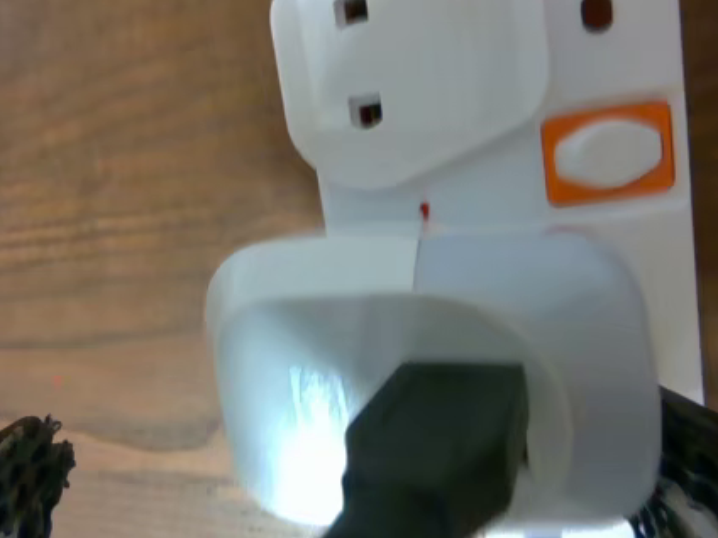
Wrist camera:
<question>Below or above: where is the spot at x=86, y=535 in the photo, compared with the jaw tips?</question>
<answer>below</answer>
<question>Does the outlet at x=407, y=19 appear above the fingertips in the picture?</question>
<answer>yes</answer>
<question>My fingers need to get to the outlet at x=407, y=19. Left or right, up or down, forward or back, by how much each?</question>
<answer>1.7 cm to the right, then 6.7 cm up, then 3.2 cm forward</answer>
